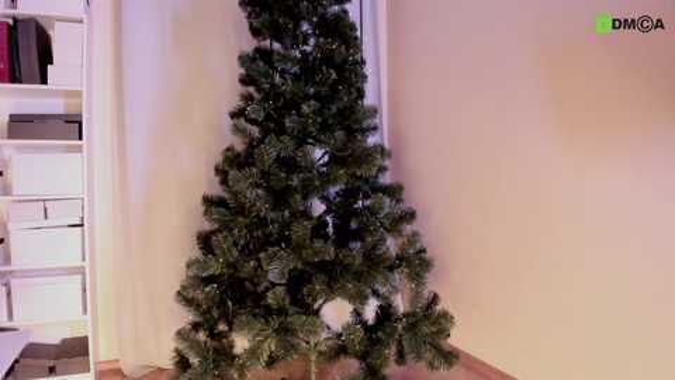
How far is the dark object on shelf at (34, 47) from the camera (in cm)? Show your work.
Endpoints: (32, 17), (36, 84)
True size ≈ 23.4 cm
Size in pixels = √((36 - 32)² + (84 - 17)²) = 67 px
Focal length ≈ 410 px
Distance from the camera = focal length · true size / size in pixels = 410 · 23.4 / 67 = 143.2 cm
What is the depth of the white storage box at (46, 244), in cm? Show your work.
Endpoints: (8, 247), (84, 245)
True size ≈ 27.5 cm
Size in pixels = √((84 - 8)² + (247 - 245)²) = 76 px
Distance from the camera = focal length · true size / size in pixels = 410 · 27.5 / 76 = 148.4 cm
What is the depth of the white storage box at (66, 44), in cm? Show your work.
Endpoints: (68, 22), (68, 66)
True size ≈ 15.7 cm
Size in pixels = 66 - 22 = 44 px
Distance from the camera = focal length · true size / size in pixels = 410 · 15.7 / 44 = 146.3 cm
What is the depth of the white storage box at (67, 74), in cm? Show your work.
Endpoints: (47, 74), (82, 76)
True size ≈ 12.5 cm
Size in pixels = √((82 - 47)² + (76 - 74)²) = 35 px
Distance from the camera = focal length · true size / size in pixels = 410 · 12.5 / 35 = 146.4 cm
